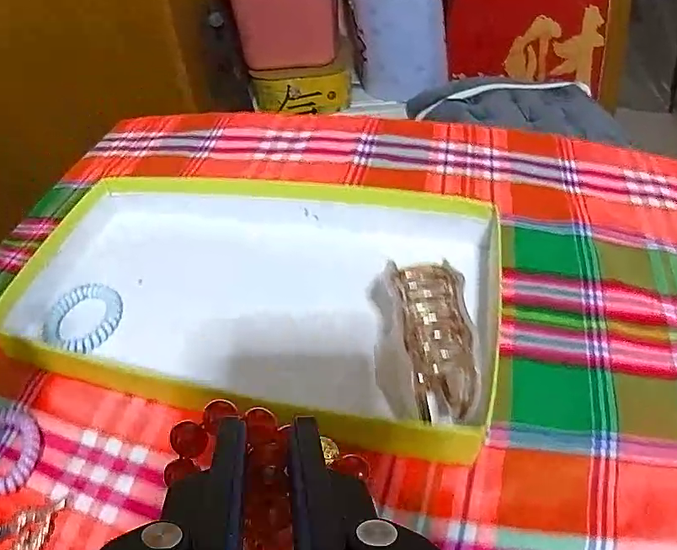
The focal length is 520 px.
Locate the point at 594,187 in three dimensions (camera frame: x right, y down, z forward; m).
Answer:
(0.200, -0.068, 0.362)

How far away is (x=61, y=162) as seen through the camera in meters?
0.835

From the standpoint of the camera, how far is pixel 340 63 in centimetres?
99.4

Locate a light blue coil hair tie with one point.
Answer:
(82, 316)

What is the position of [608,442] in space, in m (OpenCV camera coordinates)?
(0.134, 0.077, 0.218)

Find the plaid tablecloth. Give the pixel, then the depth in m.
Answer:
(645, 379), 0.240 m

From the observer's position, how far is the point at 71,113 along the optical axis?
76.4 cm

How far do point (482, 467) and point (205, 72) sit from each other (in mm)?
807

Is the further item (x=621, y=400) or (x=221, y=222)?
(x=221, y=222)

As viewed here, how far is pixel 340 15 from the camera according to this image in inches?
38.30

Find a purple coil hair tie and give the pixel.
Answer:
(5, 451)

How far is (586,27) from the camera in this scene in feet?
3.253

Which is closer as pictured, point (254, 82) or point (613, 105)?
point (254, 82)

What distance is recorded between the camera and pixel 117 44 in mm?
685

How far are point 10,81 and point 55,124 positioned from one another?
117 mm

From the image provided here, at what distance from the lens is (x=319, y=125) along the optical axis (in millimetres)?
438

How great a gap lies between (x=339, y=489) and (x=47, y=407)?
0.756ft

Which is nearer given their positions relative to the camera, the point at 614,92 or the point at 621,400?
the point at 621,400

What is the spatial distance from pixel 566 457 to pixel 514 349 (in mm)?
67

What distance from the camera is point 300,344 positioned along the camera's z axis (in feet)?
0.890

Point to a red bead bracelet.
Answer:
[266,497]
